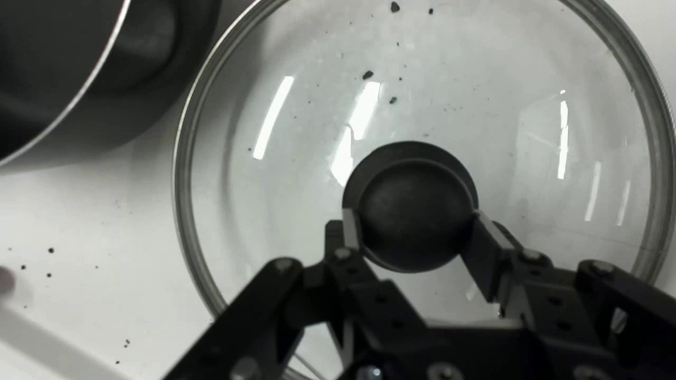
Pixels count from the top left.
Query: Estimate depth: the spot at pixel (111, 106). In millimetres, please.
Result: about 173mm
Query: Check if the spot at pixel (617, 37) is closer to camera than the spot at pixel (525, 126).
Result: yes
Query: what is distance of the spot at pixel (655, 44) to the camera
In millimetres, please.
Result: about 225mm
